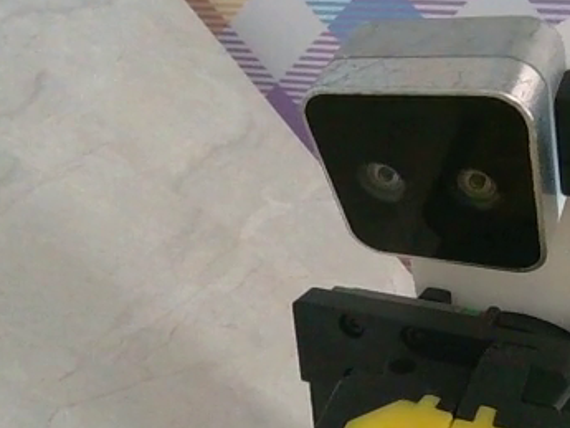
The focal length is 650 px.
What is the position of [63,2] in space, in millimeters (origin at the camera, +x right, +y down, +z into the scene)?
(-182, -175, 585)

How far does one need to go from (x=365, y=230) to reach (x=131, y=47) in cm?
51.7

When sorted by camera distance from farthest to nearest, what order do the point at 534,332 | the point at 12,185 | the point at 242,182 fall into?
the point at 242,182
the point at 12,185
the point at 534,332

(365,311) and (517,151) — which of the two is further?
(365,311)

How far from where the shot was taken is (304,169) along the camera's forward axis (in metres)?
0.673

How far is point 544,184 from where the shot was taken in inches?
4.14

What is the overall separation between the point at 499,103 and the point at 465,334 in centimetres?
5.6

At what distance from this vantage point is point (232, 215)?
1.812 feet

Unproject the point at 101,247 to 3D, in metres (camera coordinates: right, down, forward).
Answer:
(-0.120, 0.023, 0.446)

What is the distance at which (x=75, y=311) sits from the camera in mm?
404

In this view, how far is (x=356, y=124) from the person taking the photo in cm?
11.6

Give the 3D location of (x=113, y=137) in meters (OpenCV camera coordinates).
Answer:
(-0.128, -0.056, 0.519)

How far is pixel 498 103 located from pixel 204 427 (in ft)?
1.158

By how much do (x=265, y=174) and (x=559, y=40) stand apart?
52.1 cm

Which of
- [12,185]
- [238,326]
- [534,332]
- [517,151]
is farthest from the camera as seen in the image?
[238,326]

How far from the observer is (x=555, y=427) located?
0.352 ft

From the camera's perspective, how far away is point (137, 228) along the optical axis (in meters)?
0.476

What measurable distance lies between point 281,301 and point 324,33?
34.3 centimetres

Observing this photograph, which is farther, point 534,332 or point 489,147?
point 534,332

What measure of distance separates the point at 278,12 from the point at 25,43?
1.023 feet

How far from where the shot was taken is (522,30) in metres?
0.103

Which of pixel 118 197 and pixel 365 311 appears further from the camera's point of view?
pixel 118 197

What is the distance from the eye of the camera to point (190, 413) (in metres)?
0.407
